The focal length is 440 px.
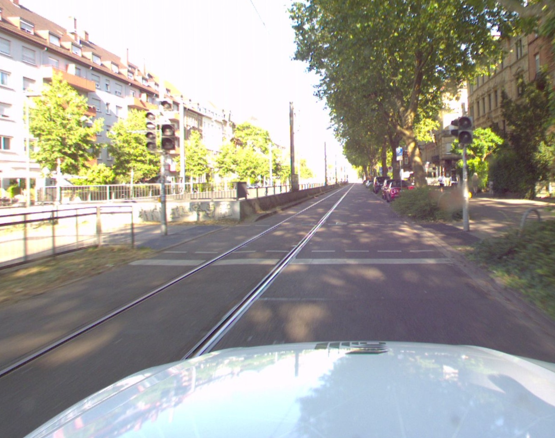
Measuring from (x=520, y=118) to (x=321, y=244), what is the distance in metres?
16.5

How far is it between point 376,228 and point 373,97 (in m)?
11.3

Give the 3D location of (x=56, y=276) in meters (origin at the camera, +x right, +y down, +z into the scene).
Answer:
(-3.13, 0.78, 7.05)

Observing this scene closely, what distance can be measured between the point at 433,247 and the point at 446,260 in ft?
5.25

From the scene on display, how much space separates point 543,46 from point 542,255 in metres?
3.27

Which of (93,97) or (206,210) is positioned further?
(93,97)

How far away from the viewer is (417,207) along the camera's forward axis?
49.3 ft

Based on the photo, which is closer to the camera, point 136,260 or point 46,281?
point 46,281

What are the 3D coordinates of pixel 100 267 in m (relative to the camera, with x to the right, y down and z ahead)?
(-2.75, 0.74, 7.65)

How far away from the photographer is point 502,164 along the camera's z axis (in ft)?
80.1

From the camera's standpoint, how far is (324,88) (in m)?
36.3

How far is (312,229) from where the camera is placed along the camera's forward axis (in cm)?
1279

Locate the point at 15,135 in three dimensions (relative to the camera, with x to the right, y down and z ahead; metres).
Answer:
(-23.36, -7.75, 43.49)

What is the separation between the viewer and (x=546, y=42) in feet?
19.5

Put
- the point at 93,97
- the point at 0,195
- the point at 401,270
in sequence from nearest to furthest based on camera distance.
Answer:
the point at 401,270
the point at 0,195
the point at 93,97

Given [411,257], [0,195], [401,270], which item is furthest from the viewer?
[0,195]

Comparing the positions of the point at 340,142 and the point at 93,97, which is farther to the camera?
the point at 340,142

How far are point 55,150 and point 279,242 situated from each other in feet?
92.8

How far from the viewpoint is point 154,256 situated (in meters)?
8.64

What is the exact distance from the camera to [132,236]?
11.6 meters

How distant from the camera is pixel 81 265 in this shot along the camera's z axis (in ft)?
25.5

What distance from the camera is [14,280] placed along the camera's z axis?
21.7 ft

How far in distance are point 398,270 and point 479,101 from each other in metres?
50.3
